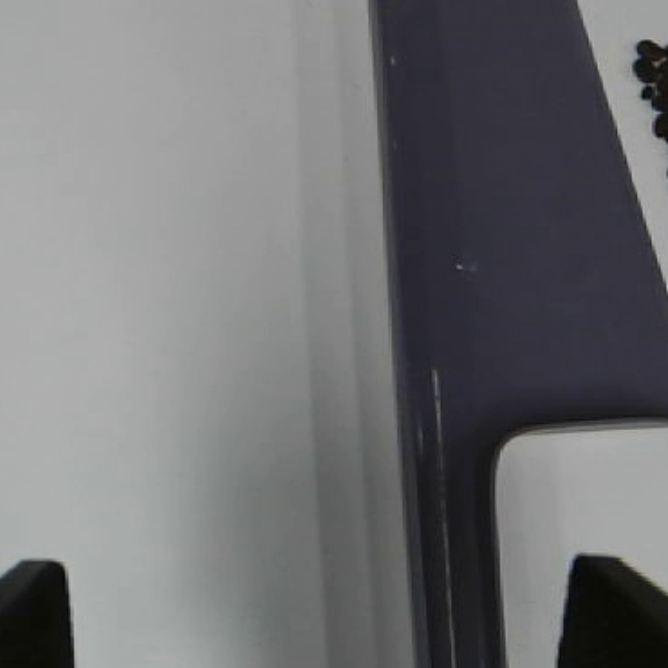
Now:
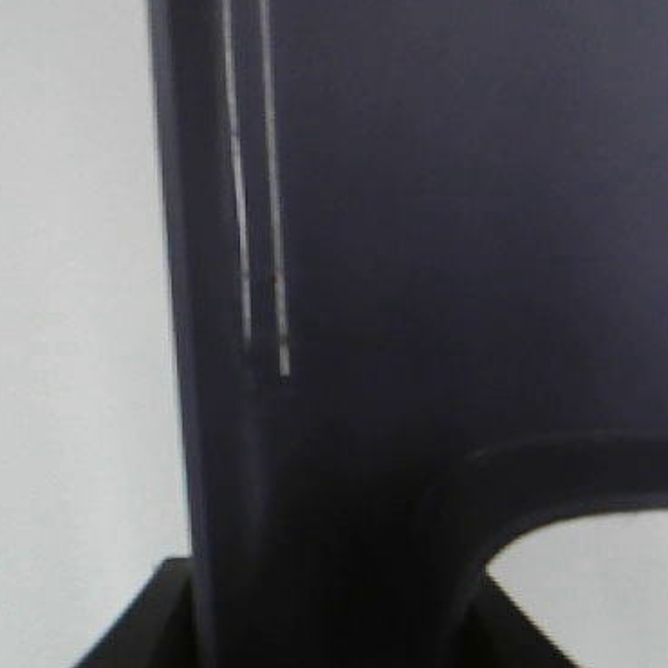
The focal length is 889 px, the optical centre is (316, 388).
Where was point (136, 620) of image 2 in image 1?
on the gripper
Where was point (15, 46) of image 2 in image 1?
[130, 37]
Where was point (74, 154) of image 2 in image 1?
[183, 134]
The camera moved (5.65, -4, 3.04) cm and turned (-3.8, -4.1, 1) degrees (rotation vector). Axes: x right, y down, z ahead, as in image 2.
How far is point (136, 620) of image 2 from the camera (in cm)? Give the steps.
Same point in image 1: it moves with the camera, so can't triangulate
Depth: about 9.8 cm
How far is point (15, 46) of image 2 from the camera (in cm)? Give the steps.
Same point in image 1: (130, 37)
Lens distortion: small
Without the rotation = (130, 37) rotated by (3.8, 4.1, -1) degrees = (185, -25)
Disparity in x = 185 - 15 = 170 px
Pixels from centre = 185 - 316 = -131 px
Depth = (focal length * move right - pixels from centre * move ahead) / disparity = (889 * 5.65 - (-131) * 3.04) / 170 = (5022.85 - (-398.24)) / 170 = 5421.09 / 170 = 31.9 cm
